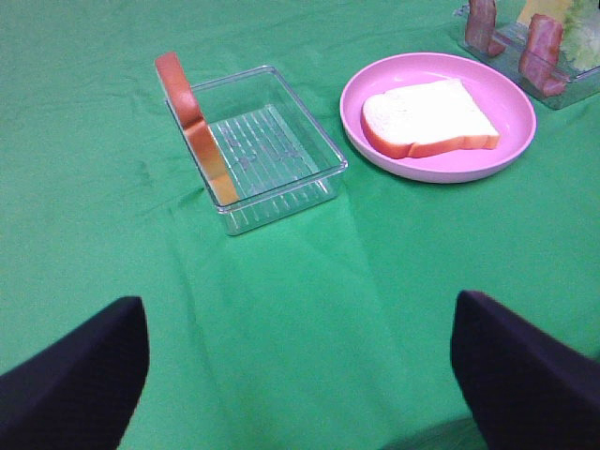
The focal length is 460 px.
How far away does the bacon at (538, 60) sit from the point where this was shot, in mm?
544 millimeters
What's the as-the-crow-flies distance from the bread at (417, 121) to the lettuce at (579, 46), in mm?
286 millimeters
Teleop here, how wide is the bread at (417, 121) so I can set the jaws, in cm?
13.4 centimeters
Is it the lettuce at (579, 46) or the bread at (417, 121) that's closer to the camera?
the bread
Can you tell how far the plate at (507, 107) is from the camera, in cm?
53.5 centimeters
